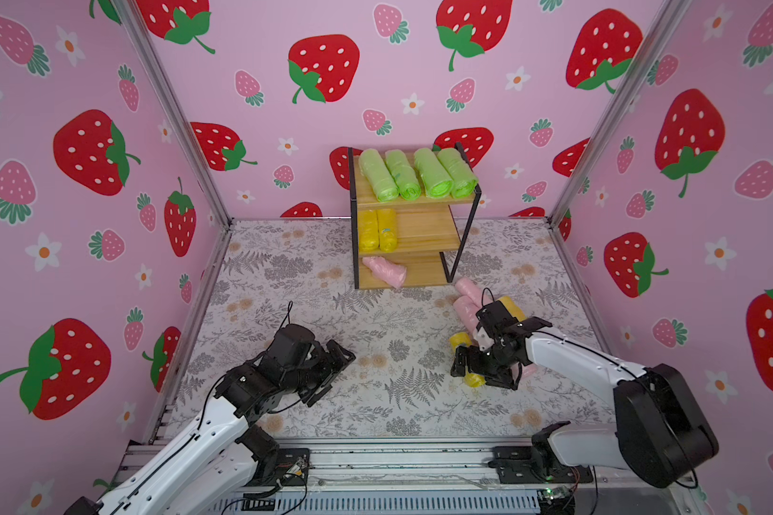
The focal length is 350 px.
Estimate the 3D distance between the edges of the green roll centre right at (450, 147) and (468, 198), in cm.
15.0
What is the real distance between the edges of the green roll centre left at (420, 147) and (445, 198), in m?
0.15
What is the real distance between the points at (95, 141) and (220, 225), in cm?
55.8
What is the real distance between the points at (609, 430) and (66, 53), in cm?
111.6
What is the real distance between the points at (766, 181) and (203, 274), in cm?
135.5
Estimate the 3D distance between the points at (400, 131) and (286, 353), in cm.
71.7
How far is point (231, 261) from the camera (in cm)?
111.4
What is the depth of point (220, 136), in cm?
101.3
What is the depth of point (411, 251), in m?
0.93
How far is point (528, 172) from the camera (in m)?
1.12
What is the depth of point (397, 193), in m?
0.78
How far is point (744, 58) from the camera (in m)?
0.62
